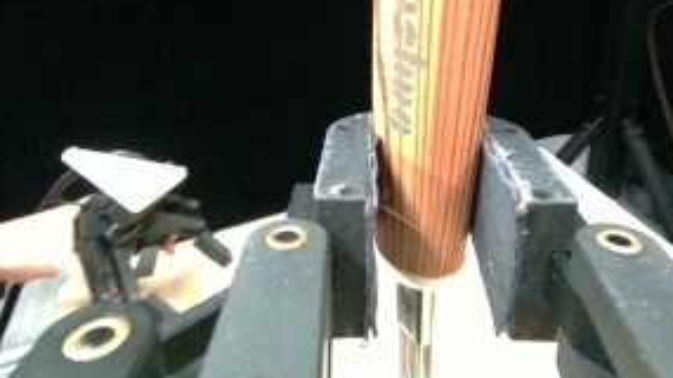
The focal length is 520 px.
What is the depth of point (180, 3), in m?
1.023
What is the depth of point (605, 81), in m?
1.414
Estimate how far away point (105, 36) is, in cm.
100.6
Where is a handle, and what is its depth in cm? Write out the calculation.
Position in the image: (440, 57)
Endpoints: (373, 50), (491, 58)
Span in the image = √((491 - 373)² + (58 - 50)²) = 118 px
Physical span ≈ 2.0 cm
Depth = focal length × physical span / span in the image = 520 × 2.0 / 118 = 8.8 cm
